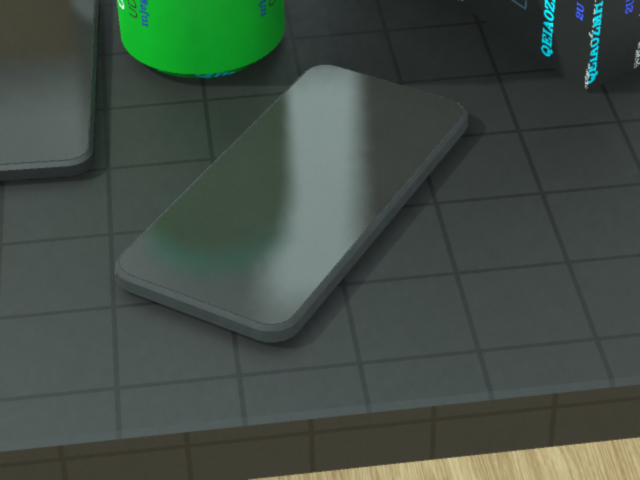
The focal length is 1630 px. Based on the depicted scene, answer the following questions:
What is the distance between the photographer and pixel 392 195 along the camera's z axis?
612 millimetres

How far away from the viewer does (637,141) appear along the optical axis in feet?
2.127

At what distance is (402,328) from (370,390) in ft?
0.106

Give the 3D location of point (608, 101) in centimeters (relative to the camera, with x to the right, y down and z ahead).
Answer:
(11.8, -5.7, 67.0)

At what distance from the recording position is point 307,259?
23.00 inches

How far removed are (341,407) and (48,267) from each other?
129mm

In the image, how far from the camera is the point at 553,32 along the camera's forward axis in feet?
2.226

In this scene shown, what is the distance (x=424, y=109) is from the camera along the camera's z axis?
654mm

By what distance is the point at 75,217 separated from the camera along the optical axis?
2.030 feet

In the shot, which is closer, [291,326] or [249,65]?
[291,326]

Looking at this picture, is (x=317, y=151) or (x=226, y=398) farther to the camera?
(x=317, y=151)

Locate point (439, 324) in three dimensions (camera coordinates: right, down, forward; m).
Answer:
(0.042, 0.029, 0.568)

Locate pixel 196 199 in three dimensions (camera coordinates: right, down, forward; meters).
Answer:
(-0.046, -0.015, 0.612)

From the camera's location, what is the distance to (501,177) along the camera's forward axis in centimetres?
63.2

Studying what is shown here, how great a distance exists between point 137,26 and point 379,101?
10.7cm

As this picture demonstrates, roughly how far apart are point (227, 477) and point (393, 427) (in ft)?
0.192

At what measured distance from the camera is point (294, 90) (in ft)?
2.187

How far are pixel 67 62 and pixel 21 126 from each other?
0.047 metres

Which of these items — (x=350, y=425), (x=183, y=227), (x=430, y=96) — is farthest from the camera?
(x=430, y=96)

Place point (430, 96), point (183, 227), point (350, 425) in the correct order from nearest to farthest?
point (350, 425) → point (183, 227) → point (430, 96)

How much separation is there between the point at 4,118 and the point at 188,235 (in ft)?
0.359

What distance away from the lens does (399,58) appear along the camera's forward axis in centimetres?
69.8

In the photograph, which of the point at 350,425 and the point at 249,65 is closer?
the point at 350,425
